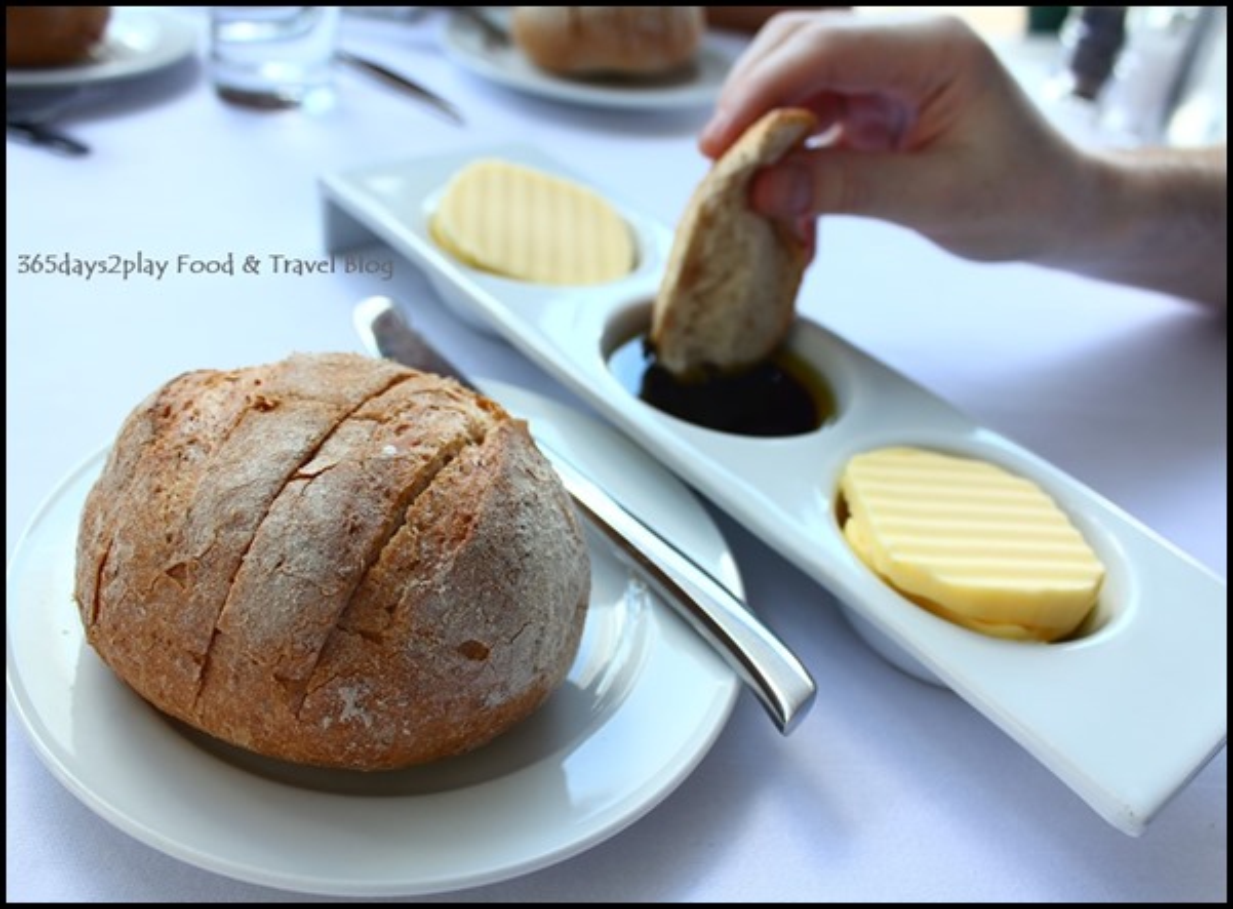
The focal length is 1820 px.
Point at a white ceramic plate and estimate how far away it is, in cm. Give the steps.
Location: (790, 489)
Opposite edges: (329, 175), (1221, 741)
Size in pixels = sqrt((1221 - 329)^2 + (741 - 175)^2) = 1056 px
True size ≈ 26.3 cm
Distance = focal length * true size / size in pixels = 1820 * 26.3 / 1056 = 45.3 cm
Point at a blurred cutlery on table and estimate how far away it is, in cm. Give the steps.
Location: (401, 83)
Opposite edges: (337, 50), (464, 122)
Size in pixels = sqrt((464 - 337)^2 + (122 - 50)^2) = 146 px
True size ≈ 5.9 cm
Distance = focal length * true size / size in pixels = 1820 * 5.9 / 146 = 73.5 cm
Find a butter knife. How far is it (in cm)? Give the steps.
Location: (634, 544)
Opposite edges: (364, 302), (811, 704)
Size in pixels = sqrt((811 - 364)^2 + (704 - 302)^2) = 601 px
True size ≈ 14.1 cm
Distance = focal length * true size / size in pixels = 1820 * 14.1 / 601 = 42.7 cm
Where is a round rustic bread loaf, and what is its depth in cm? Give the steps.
Location: (331, 561)
Opposite edges: (85, 524), (585, 602)
Size in pixels = sqrt((585 - 85)^2 + (602 - 524)^2) = 506 px
True size ≈ 10.5 cm
Distance = focal length * true size / size in pixels = 1820 * 10.5 / 506 = 37.8 cm
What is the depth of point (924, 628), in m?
0.43
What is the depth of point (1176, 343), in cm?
63.0
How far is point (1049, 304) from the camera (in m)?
0.64
